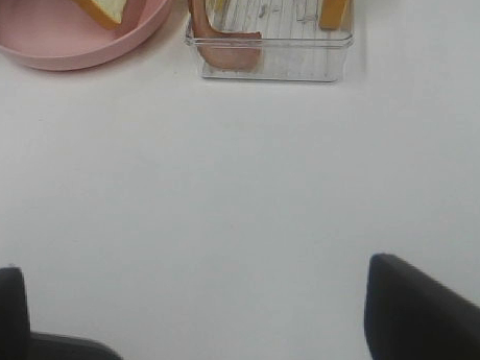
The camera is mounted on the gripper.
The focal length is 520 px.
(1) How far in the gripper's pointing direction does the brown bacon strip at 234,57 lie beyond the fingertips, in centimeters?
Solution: 33.4 cm.
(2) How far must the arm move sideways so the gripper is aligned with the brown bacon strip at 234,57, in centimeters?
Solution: Right 4.4 cm.
